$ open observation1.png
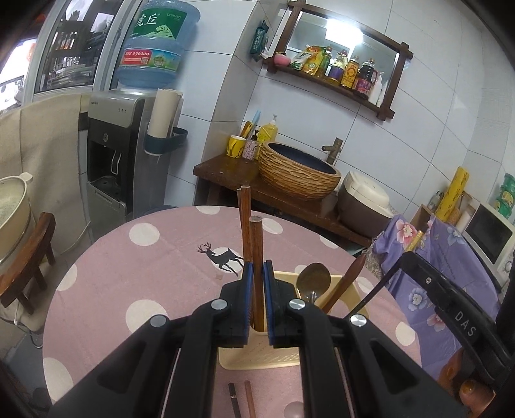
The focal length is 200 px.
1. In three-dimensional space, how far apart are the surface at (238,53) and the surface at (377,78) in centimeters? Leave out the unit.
71.4
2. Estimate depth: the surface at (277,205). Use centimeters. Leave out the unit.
74.8
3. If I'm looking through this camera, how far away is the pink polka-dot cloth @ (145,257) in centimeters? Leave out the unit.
32.7
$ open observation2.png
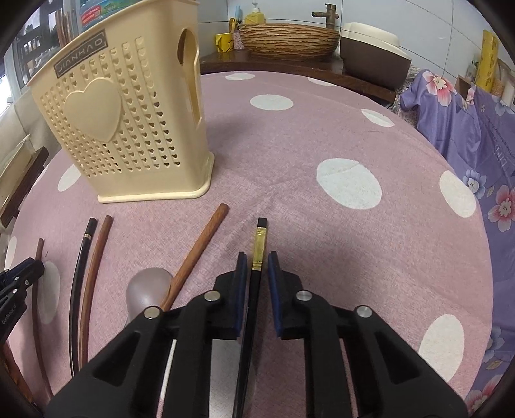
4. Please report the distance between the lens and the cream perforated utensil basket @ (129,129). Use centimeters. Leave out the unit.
10.8
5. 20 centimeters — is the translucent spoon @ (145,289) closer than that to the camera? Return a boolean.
true
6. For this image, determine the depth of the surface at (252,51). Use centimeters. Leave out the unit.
55.3
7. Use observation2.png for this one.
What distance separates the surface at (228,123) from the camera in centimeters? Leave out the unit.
24.6
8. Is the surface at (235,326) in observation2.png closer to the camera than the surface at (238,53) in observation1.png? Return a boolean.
true
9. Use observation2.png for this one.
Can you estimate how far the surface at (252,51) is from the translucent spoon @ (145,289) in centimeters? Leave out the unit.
77.0
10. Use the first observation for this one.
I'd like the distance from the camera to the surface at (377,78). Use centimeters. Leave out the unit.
70.6
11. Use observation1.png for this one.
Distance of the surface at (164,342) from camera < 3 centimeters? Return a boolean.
false
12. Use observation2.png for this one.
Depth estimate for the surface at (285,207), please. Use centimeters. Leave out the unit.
15.9
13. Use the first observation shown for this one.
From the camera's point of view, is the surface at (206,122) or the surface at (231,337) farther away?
surface at (206,122)
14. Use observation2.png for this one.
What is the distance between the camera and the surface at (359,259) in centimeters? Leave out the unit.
12.9
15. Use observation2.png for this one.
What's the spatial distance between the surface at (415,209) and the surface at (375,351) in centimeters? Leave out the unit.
17.3
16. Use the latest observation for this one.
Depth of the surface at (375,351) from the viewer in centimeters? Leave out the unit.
4.4
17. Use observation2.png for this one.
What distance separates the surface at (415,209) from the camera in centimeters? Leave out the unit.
15.5
